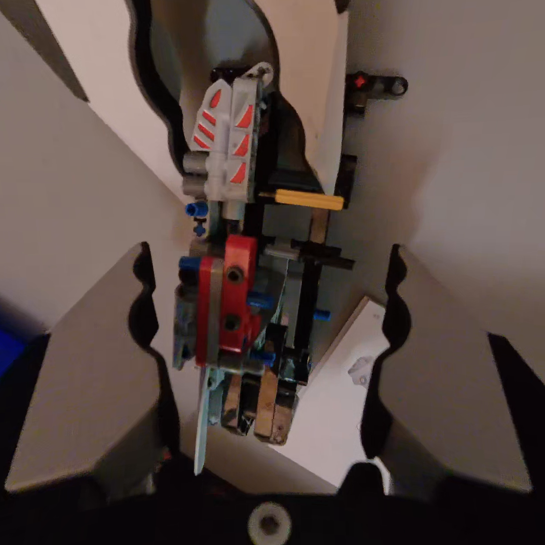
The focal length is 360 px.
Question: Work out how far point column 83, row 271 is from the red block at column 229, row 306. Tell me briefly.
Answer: I'd say 6.6 inches.

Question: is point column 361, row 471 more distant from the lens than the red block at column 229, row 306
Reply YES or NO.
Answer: NO

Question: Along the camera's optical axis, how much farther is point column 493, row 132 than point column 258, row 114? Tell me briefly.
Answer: Looks like 1.6 inches.

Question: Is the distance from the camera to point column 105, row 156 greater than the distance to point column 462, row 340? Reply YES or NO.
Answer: YES

